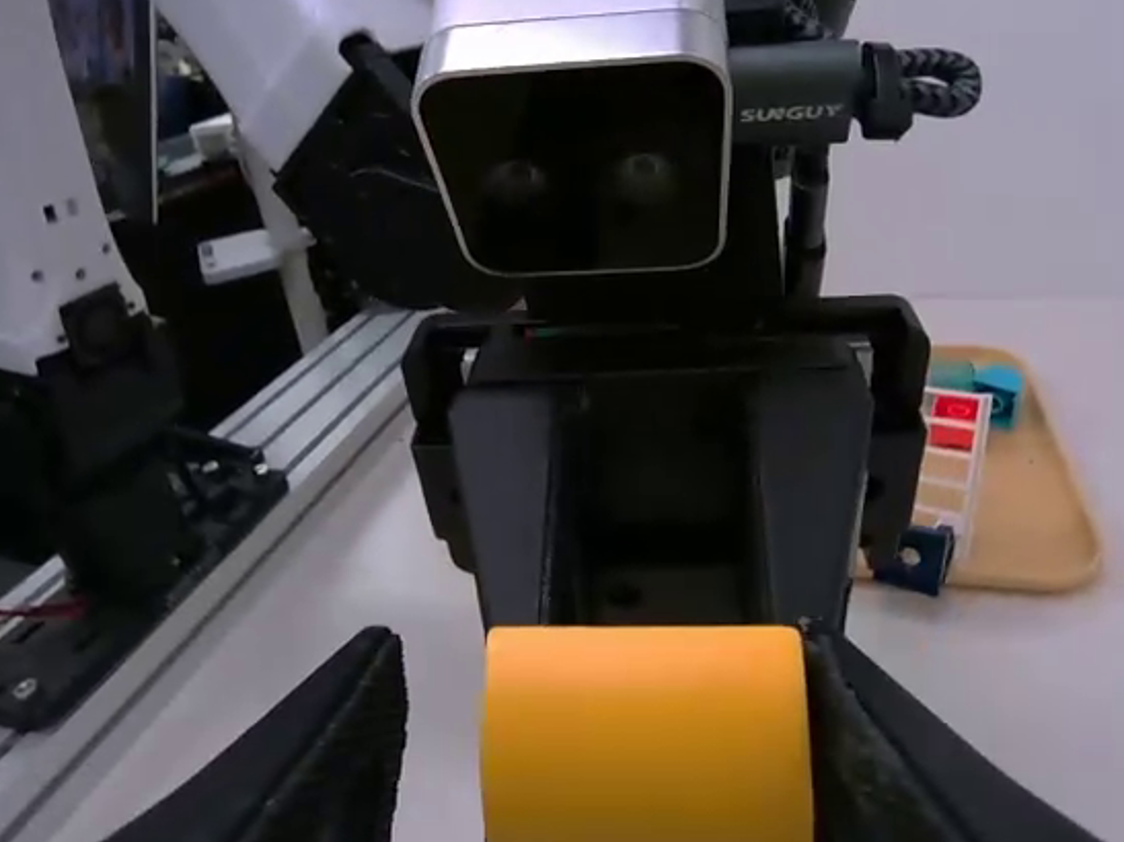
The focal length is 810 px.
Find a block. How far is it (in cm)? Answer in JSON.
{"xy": [648, 742], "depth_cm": 7.5}
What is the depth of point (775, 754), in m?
0.074
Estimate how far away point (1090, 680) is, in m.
0.358
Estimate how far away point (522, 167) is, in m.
0.117
